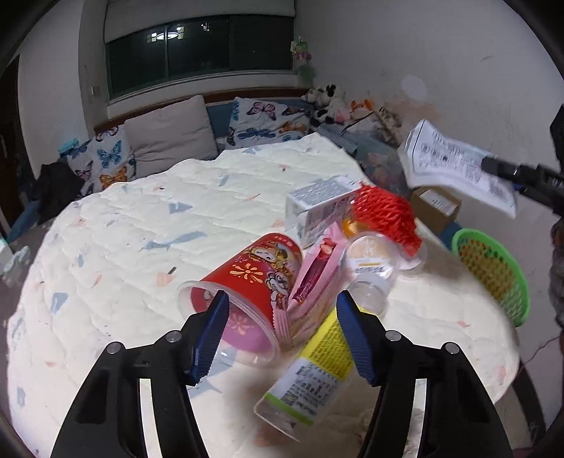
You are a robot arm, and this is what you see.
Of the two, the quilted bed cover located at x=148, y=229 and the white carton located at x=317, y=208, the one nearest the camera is the white carton.
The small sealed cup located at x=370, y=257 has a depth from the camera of 22.6 cm.
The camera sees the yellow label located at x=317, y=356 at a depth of 13.1 cm.
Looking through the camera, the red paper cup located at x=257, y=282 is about 15.3 cm away.
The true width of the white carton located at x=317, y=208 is 5.9 cm.
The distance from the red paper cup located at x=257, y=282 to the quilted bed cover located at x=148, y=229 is 26.2 cm.
